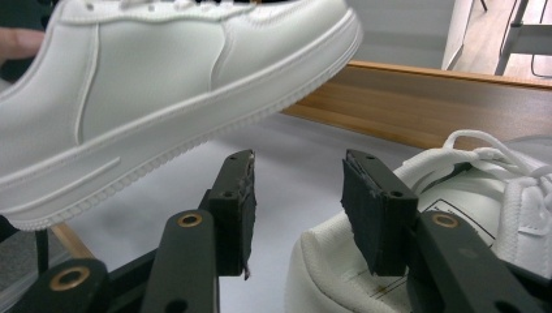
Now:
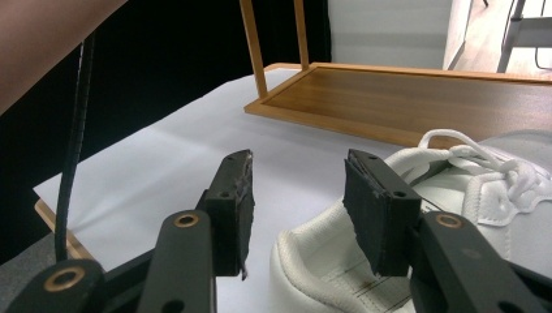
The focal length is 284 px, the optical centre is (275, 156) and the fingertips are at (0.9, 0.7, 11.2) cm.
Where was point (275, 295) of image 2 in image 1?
[296, 294]
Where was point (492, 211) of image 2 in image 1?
[533, 219]
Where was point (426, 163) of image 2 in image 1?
[451, 165]
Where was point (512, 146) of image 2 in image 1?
[532, 151]
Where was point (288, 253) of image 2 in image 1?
[309, 253]
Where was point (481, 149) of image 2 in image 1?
[509, 152]
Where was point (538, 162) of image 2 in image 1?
out of view
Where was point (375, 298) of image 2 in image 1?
[391, 302]
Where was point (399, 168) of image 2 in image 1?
[426, 169]
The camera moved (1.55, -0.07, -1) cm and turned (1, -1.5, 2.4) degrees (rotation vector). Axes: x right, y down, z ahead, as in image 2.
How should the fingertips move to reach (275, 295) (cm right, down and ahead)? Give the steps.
Same point in image 1: (296, 294)
Lens distortion: small
Without the rotation = (296, 294) rotated by (-1, 1.5, -2.4) degrees = (310, 299)
Disparity in x = 310 - 275 = 35 px
Pixels from centre = 310 - 275 = 35 px
Depth = (focal length × move right - pixels from centre × move ahead) / disparity = (284 × 1.55 - 35 × (-1)) / 35 = (440.2 - (-35)) / 35 = 475.2 / 35 = 13.6 cm
Right of the camera = (x - centre x) × depth / focal length = (275 - 275) × 13.6 / 284 = 0.0 cm
Down from the camera = (y - centre y) × depth / focal length = (295 - 156) × 13.6 / 284 = 6.7 cm
Offset = (right, down, depth) - fingertips = (0.0, 6.7, 13.6) - (0.9, 0.7, 11.2) = (-0.9, 6.0, 2.4) cm
Between the fingers? no
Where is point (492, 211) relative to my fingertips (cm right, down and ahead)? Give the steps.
Same point in image 1: (533, 219)
Lens distortion: small
Without the rotation = (533, 219) rotated by (-1, 1.5, -2.4) degrees = (551, 215)
Disparity in x = 551 - 492 = 59 px
Pixels from centre = 551 - 275 = 276 px
Depth = (focal length × move right - pixels from centre × move ahead) / disparity = (284 × 1.55 - 276 × (-1)) / 59 = (440.2 - (-276)) / 59 = 716.2 / 59 = 12.1 cm
Right of the camera ≈ 9.4 cm
Down from the camera ≈ 2.4 cm
Offset = (right, down, depth) - fingertips = (9.4, 2.4, 12.1) - (0.9, 0.7, 11.2) = (8.5, 1.7, 0.9) cm
Between the fingers? no
